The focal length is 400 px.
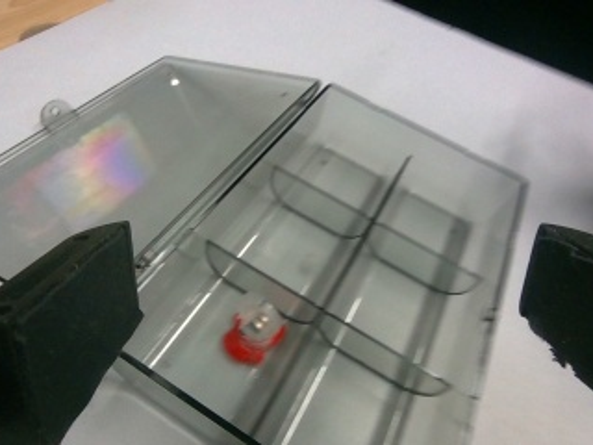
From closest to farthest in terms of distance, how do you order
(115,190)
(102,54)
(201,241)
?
1. (201,241)
2. (115,190)
3. (102,54)

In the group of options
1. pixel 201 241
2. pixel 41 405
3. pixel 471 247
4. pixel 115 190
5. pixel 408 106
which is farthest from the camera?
pixel 408 106

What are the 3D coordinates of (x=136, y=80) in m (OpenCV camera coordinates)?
(-0.109, -0.097, 0.270)

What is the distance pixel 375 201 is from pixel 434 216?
39mm

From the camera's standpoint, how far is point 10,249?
0.184 meters

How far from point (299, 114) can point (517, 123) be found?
21.6cm

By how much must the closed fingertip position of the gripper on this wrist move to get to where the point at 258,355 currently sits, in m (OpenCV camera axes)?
(-0.025, 0.051, 0.062)

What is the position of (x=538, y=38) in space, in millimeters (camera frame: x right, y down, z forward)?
(275, -210, 457)

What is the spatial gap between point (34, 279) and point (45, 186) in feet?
0.565

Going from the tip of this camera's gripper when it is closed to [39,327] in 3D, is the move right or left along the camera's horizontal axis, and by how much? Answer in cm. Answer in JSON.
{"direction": "left", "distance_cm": 4.7}

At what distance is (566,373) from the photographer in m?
0.203

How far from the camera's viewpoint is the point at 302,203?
0.222 meters

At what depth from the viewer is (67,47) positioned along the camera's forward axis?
28.1 cm

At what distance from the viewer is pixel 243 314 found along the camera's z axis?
0.182 meters

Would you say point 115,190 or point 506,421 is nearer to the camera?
point 506,421

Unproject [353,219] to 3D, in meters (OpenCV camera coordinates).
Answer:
(0.030, -0.001, 0.212)

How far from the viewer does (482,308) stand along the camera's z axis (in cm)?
17.6

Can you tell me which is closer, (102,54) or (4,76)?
(4,76)

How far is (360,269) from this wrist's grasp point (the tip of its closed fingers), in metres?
0.105

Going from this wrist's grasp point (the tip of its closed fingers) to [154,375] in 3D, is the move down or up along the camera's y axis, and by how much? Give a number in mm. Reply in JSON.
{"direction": "down", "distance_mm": 41}

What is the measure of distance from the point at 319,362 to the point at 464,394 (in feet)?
0.196

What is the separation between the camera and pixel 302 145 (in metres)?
0.247

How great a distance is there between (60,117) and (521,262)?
28.6 centimetres

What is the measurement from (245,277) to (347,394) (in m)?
0.067

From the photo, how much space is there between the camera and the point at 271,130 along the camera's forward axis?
202 mm

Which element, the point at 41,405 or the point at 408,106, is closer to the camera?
the point at 41,405

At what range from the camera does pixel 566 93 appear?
1.232 feet
